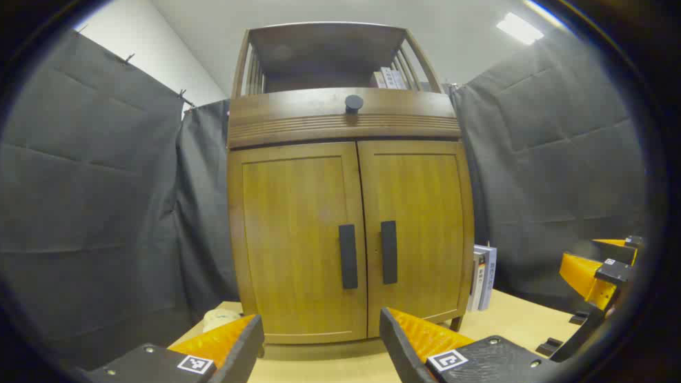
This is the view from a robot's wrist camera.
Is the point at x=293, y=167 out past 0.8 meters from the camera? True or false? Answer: false
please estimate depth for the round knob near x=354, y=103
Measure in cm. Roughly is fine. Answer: 42 centimeters
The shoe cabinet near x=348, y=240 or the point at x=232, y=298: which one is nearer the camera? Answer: the shoe cabinet near x=348, y=240
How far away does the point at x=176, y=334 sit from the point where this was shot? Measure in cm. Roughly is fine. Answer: 72 centimeters
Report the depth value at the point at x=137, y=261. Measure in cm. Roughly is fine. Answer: 69 centimeters
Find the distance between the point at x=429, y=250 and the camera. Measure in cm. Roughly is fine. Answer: 41 centimeters
